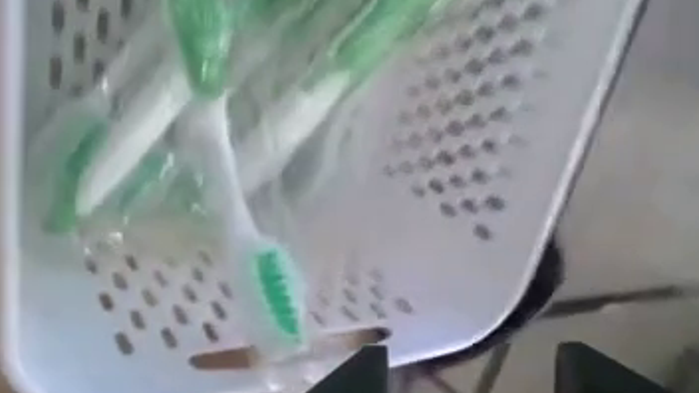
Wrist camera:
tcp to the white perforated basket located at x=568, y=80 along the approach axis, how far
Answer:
103 mm
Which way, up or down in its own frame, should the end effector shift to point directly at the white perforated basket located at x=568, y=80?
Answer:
Up
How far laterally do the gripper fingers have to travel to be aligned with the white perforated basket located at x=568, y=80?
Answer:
Right: 33 mm
